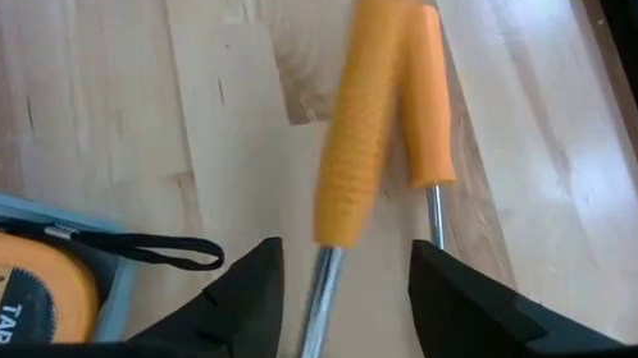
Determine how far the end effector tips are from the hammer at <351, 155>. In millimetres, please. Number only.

57

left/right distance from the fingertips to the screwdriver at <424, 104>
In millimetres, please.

38 right

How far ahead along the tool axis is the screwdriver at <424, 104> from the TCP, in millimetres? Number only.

97

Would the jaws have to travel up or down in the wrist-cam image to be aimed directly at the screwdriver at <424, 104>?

up

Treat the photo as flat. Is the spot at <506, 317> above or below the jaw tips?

below

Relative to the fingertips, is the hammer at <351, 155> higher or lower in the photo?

higher

